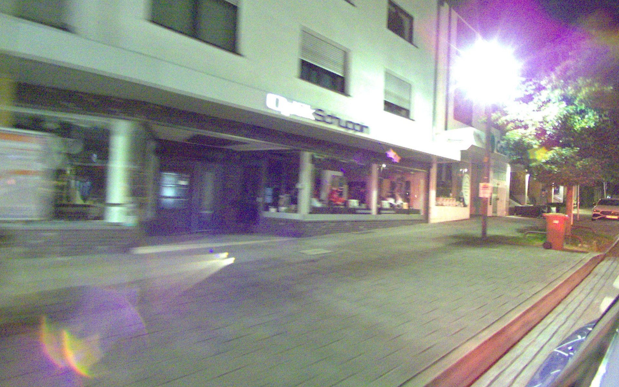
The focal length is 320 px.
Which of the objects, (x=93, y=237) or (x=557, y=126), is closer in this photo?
(x=93, y=237)

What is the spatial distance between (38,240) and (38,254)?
236mm

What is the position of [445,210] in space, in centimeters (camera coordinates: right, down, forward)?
(630, 77, 1507)

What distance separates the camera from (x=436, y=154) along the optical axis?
12.1 meters

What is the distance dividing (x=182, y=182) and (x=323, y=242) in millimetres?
4512

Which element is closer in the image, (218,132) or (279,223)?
(218,132)

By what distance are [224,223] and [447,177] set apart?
11854 mm

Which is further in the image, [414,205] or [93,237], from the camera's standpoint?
[414,205]

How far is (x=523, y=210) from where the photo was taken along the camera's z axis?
20.6 meters

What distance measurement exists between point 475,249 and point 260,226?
599cm

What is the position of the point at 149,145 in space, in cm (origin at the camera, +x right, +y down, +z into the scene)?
(-391, -112, 780)

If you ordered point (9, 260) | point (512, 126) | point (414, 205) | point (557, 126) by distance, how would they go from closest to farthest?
1. point (9, 260)
2. point (557, 126)
3. point (512, 126)
4. point (414, 205)

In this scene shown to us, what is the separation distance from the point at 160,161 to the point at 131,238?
3.22 meters

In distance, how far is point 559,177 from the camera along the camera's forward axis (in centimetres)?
917

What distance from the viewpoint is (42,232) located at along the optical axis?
19.1ft

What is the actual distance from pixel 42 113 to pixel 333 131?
21.3 ft

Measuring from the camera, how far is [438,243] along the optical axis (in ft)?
28.3

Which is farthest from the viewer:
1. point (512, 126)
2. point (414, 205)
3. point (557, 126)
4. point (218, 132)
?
point (414, 205)

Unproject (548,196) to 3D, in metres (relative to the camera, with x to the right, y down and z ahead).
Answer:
(18.79, 0.20, 25.62)

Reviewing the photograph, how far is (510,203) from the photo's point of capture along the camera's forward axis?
824 inches

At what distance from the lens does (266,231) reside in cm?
996

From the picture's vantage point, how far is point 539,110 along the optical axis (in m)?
10.7

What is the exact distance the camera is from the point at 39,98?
5.84m
